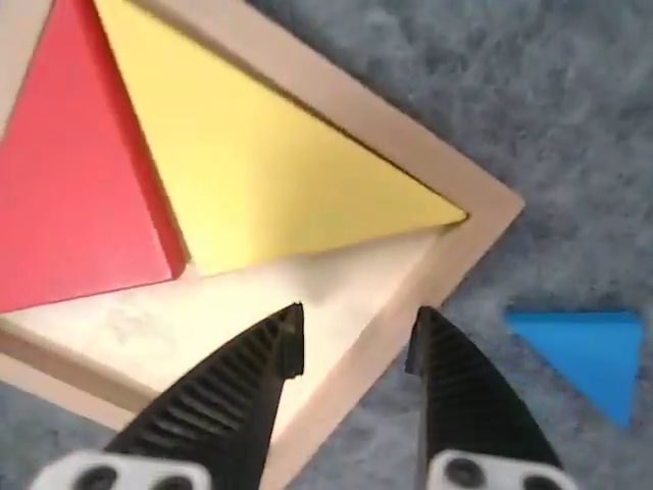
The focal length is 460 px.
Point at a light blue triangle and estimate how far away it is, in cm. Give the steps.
Position in the image: (588, 352)
Opposite edges: (562, 374), (619, 311)
Size in the image = √((619 - 562)² + (374 - 311)²) = 85 px
Actual size ≈ 2.3 cm
Distance from the camera = focal length × actual size / size in the image = 460 × 2.3 / 85 = 12.4 cm
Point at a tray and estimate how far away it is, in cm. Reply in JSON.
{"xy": [481, 219], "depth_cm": 11.2}
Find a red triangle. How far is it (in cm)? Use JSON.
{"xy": [72, 195], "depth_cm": 11.0}
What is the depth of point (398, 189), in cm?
10.7
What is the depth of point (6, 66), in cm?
10.0
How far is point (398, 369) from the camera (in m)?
0.139
